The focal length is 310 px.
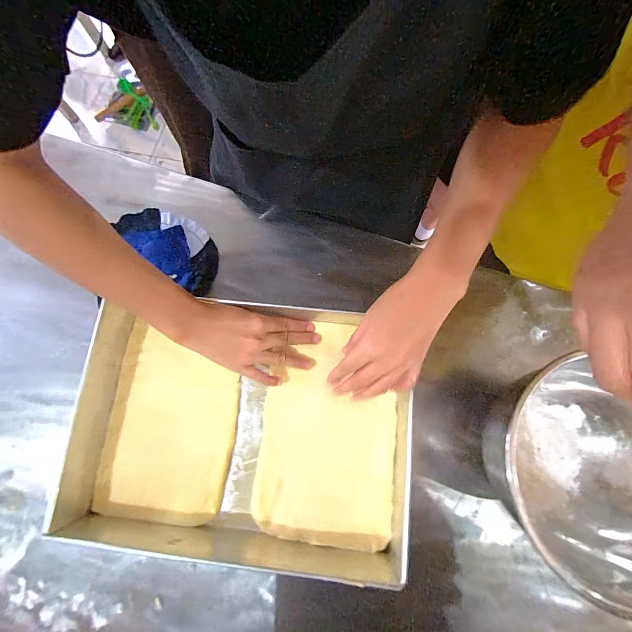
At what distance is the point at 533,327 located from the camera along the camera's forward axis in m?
0.422

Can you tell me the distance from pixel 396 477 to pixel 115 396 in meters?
0.361

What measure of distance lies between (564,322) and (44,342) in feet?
2.322

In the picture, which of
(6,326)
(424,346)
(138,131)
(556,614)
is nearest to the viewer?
(424,346)

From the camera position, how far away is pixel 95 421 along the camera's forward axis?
36.7 centimetres

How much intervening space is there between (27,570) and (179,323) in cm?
34.9

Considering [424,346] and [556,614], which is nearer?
[424,346]

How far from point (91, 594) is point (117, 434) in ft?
0.583

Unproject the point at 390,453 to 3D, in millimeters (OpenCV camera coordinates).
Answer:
(88, 162, 363)

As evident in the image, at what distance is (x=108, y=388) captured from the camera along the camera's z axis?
382mm

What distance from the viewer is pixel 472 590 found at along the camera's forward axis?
34.4cm

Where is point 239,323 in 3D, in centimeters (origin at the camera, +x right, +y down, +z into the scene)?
(-8.6, 0.8, 34.3)

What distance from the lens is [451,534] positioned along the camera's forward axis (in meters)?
0.355

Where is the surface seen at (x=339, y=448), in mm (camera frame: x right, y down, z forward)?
(28, 158, 366)

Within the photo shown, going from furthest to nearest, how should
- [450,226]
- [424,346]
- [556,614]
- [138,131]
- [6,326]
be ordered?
1. [138,131]
2. [6,326]
3. [556,614]
4. [424,346]
5. [450,226]

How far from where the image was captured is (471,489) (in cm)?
36.4

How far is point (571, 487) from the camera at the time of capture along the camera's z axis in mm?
366

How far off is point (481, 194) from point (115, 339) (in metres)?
0.438

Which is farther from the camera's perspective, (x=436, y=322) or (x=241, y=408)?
(x=241, y=408)

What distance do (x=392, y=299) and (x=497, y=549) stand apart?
1.074 ft

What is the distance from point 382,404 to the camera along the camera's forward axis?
374 millimetres

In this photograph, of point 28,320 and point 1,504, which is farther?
point 28,320

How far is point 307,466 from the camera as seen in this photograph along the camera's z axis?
360mm
